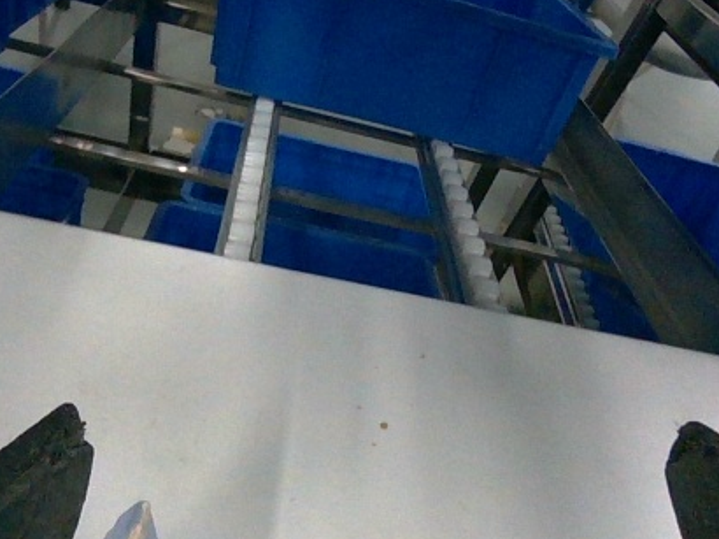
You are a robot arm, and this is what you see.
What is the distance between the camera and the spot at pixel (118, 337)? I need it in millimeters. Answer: 411
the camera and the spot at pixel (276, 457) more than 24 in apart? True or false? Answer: False
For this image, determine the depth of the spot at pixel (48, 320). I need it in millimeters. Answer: 406
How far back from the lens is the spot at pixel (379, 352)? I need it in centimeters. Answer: 45.7
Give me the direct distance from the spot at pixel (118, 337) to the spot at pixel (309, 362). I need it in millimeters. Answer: 117
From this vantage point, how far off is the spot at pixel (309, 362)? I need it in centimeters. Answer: 43.7
